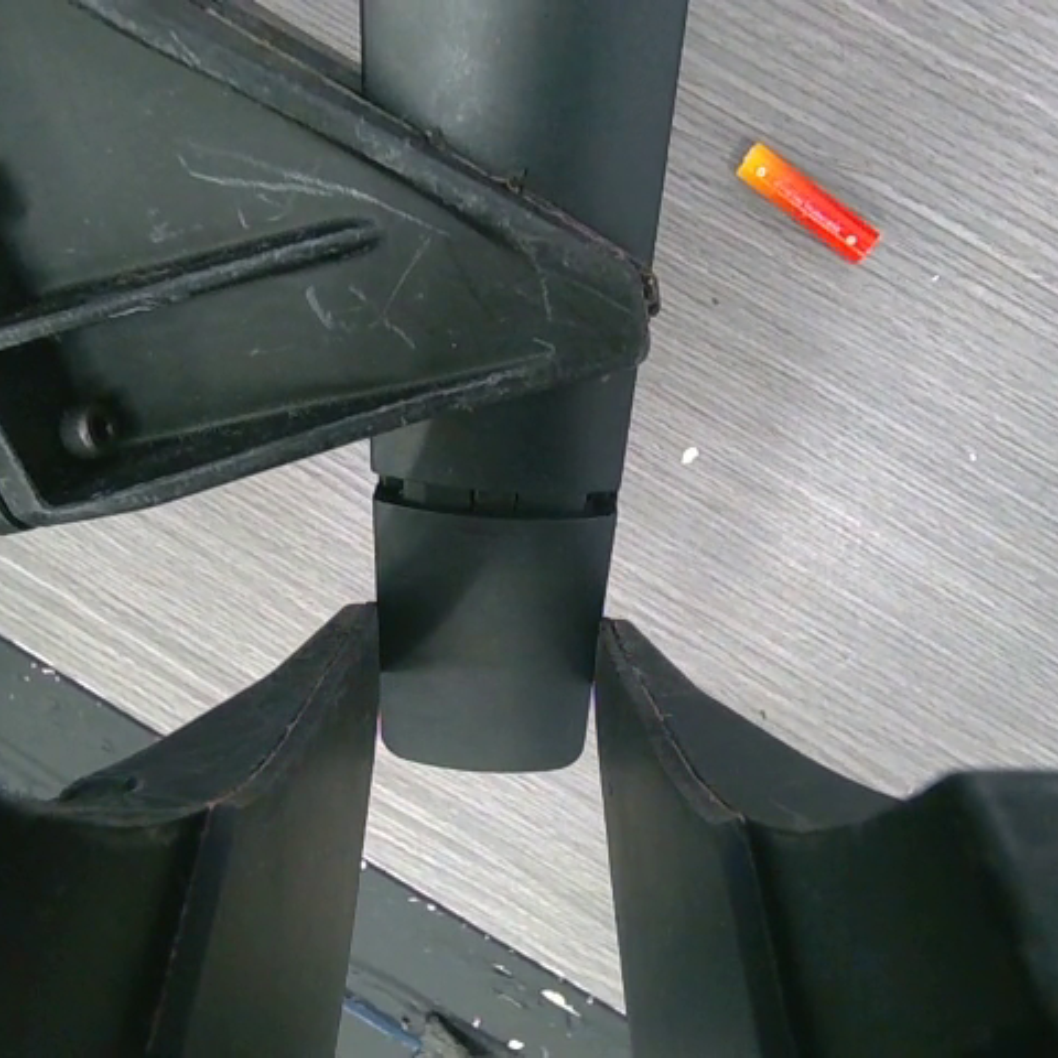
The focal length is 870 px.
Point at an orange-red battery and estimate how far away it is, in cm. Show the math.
Position in the image: (761, 170)
Endpoints: (746, 157), (870, 250)
Span in the image = √((870 − 746)² + (250 − 157)²) = 155 px
True span ≈ 4.2 cm
Distance = focal length × true span / span in the image = 870 × 4.2 / 155 = 23.6 cm
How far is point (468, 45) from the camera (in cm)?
9.7
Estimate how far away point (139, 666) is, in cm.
31.4
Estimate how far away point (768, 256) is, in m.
0.246
